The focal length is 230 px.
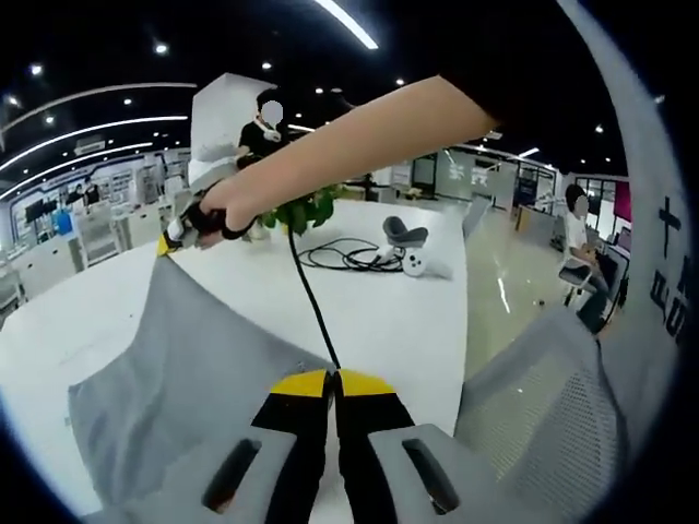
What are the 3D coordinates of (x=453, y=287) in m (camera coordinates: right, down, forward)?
(0.279, 0.055, 0.525)

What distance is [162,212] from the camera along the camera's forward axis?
2010 mm

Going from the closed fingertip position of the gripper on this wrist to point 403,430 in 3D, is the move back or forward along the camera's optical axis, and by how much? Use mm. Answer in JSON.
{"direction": "back", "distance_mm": 68}

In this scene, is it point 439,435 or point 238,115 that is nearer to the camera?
point 439,435

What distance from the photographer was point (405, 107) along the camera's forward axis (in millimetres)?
150

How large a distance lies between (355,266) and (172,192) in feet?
10.104

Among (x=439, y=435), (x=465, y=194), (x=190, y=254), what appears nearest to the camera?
(x=439, y=435)

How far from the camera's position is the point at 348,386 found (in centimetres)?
9.0

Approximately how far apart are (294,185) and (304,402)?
0.182 meters

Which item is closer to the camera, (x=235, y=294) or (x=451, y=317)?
(x=451, y=317)

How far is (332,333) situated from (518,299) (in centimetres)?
263.1

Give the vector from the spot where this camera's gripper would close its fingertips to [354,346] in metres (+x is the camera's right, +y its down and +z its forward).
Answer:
(0.022, 0.075, 0.218)

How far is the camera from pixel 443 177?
5.553 m

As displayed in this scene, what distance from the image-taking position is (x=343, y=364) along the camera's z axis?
1.012 feet

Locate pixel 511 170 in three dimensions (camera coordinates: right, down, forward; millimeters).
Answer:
(4608, -2557, 4615)

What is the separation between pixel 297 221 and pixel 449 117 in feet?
1.744

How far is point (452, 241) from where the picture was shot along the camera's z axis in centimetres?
89.2

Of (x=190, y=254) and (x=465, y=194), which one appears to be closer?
(x=190, y=254)

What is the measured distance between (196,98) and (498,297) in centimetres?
531.5

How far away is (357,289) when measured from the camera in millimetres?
508

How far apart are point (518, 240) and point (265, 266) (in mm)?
5409

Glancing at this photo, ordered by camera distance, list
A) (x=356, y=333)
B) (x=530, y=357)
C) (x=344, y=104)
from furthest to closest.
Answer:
(x=344, y=104)
(x=356, y=333)
(x=530, y=357)

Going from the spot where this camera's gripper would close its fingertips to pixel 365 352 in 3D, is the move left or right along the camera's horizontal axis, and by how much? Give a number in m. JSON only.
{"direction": "right", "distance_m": 0.039}

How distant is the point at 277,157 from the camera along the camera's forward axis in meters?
0.196

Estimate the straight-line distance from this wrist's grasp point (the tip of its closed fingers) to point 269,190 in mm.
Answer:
162

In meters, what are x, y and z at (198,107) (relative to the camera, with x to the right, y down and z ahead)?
(-2.369, -2.611, 2.603)

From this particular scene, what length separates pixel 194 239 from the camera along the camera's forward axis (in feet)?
0.858
